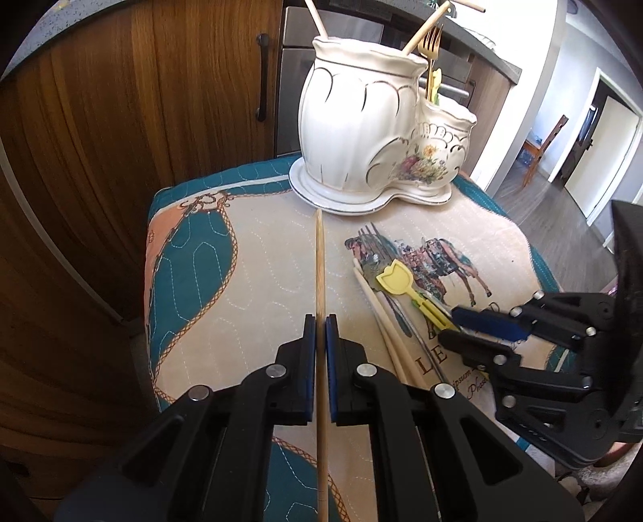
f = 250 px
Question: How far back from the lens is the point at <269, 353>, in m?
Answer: 0.15m

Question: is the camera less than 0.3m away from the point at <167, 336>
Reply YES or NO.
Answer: YES

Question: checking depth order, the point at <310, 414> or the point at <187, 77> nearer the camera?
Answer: The point at <310, 414>

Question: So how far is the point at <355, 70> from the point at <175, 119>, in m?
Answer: 0.29m

